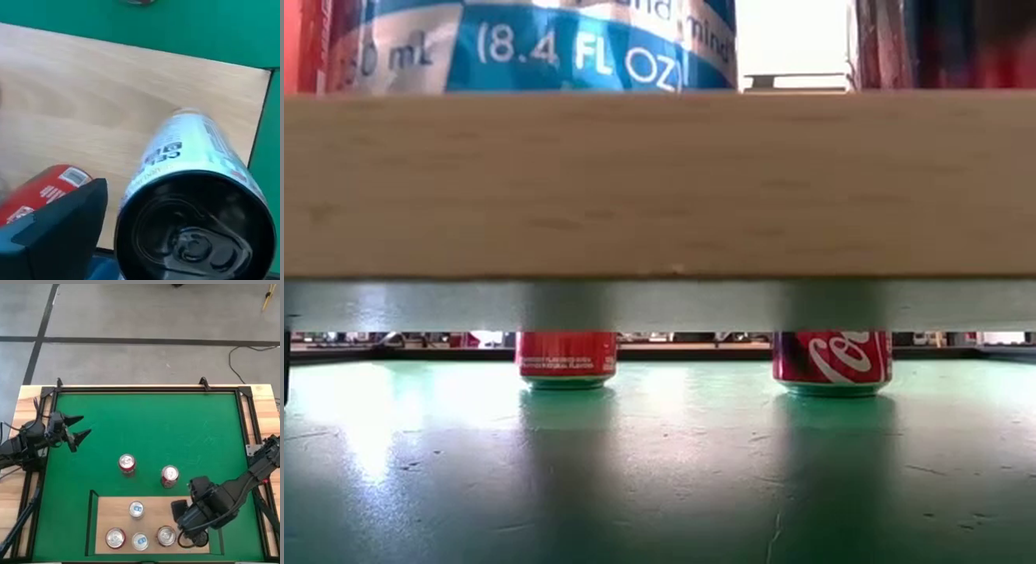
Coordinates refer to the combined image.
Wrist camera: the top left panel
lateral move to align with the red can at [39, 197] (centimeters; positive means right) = -10.1
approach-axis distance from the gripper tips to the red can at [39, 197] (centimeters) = 5.6
